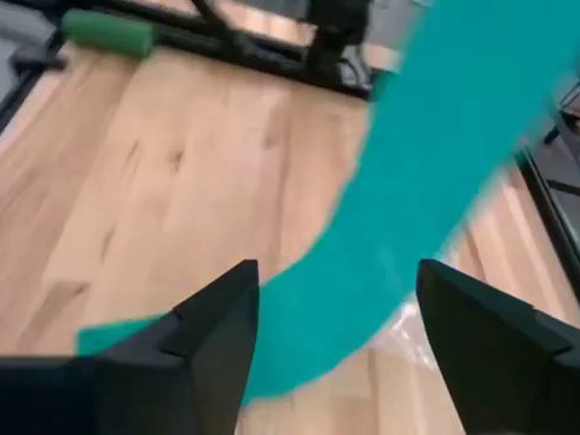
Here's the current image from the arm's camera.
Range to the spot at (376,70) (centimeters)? Around 67.9 cm
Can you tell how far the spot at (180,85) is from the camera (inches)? Around 21.6 in
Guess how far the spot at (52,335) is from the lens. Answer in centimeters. Around 32.8 cm
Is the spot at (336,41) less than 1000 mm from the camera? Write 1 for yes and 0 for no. 1
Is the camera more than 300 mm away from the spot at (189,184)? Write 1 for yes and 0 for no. 1
